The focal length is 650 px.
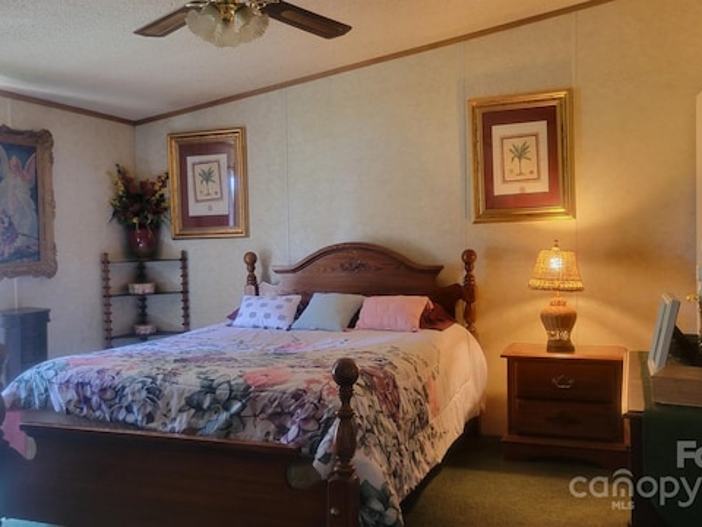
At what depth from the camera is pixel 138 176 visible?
17.3 ft

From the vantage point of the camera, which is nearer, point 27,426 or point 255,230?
point 27,426

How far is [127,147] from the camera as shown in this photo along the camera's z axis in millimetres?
5205

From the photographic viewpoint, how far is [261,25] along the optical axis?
8.45ft

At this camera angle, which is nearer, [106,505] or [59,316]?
[106,505]

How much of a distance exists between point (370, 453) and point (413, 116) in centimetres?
270

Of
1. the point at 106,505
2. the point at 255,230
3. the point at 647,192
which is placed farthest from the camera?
the point at 255,230

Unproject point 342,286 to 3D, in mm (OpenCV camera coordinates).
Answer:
(-56, 159, 4525)

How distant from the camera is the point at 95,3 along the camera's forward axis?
2.97 m

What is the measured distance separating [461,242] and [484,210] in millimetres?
264

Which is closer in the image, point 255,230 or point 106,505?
point 106,505

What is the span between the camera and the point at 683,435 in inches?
54.2

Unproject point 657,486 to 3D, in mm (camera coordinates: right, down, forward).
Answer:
(663, 482, 1389)

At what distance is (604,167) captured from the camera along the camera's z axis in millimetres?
3991

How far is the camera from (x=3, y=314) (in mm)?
3992

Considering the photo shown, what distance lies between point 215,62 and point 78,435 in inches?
96.6

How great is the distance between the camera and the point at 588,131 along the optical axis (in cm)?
402

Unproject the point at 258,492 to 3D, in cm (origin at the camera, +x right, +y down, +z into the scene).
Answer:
(-34, 84, 239)

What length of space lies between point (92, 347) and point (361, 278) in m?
2.12

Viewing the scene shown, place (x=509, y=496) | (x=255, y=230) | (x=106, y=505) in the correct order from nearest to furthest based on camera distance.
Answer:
1. (x=106, y=505)
2. (x=509, y=496)
3. (x=255, y=230)

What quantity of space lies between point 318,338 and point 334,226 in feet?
3.78

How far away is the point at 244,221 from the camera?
4.92 m

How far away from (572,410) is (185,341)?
7.29 feet
